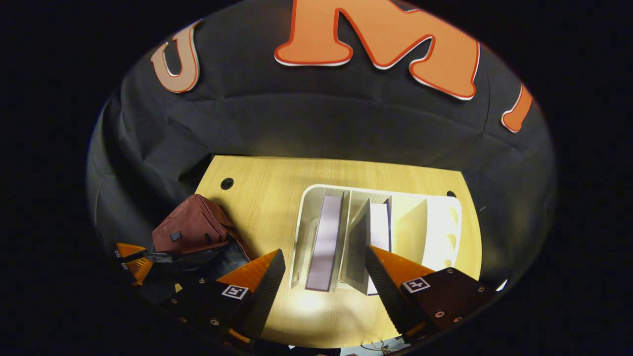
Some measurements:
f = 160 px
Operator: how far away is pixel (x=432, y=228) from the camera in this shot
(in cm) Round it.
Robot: 24 centimetres
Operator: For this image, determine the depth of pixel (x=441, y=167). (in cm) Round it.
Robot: 51 centimetres
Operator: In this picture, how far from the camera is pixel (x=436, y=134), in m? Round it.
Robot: 0.30 metres
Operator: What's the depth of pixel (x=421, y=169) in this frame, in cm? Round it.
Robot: 54 centimetres
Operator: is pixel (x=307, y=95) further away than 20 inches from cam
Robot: No
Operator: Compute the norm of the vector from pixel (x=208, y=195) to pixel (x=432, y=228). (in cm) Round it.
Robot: 67 centimetres
